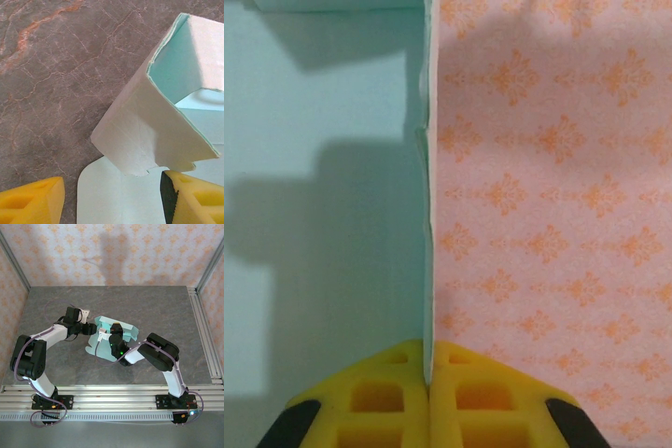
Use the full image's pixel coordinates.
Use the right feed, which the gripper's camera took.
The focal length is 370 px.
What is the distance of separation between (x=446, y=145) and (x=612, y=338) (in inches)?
15.40

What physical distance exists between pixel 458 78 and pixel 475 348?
0.410 m

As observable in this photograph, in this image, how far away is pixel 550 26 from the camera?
39.4 centimetres

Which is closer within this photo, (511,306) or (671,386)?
(511,306)

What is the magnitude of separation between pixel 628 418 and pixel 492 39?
64.0cm

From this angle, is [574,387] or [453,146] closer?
[453,146]

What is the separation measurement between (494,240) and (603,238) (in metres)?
0.144

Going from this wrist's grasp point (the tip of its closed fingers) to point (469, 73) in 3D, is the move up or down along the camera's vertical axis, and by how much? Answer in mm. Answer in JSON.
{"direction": "up", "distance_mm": 207}

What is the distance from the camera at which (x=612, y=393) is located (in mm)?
617

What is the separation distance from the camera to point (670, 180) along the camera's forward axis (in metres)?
0.461

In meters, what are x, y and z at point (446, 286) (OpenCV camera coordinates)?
(-0.003, 0.094, 0.546)

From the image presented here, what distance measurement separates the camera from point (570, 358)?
0.592 m

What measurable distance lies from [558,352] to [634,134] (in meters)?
0.346

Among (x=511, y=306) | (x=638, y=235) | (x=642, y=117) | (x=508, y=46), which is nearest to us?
(x=508, y=46)

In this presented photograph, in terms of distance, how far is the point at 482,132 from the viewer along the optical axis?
0.446 meters

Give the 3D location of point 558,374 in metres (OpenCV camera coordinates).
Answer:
(0.180, 0.248, 0.608)

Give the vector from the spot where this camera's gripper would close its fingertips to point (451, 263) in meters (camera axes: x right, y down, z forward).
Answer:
(0.008, 0.023, 0.435)

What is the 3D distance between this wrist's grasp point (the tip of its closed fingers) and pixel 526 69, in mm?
393

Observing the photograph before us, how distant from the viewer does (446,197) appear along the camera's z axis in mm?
484

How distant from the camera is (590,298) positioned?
1.776 ft

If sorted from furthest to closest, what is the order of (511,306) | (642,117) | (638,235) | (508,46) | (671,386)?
(671,386) > (511,306) > (638,235) > (642,117) > (508,46)

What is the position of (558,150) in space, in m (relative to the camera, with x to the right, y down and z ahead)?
(0.135, -0.091, 0.451)

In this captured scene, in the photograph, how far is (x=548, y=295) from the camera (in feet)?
1.782

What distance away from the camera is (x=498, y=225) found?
0.499 meters

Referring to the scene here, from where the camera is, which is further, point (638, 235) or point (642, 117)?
point (638, 235)

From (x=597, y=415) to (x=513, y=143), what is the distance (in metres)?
0.504
